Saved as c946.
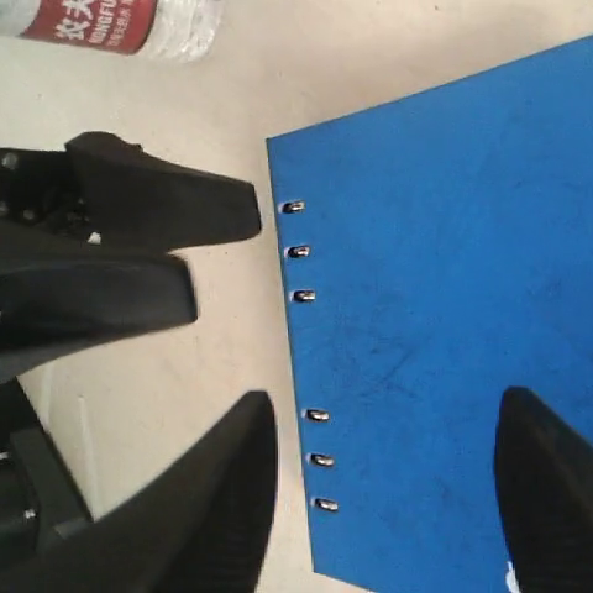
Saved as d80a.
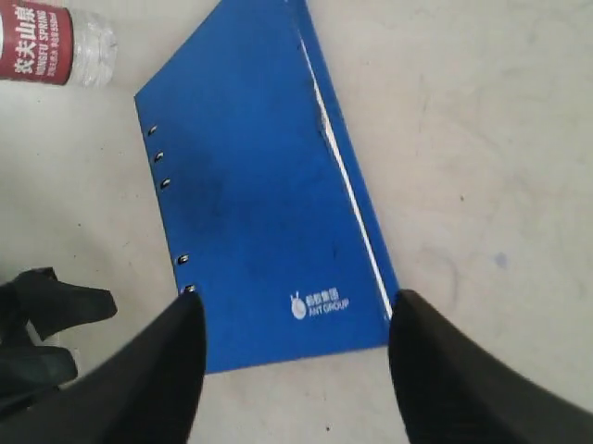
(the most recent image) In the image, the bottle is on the left.
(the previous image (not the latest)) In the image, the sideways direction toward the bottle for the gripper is left.
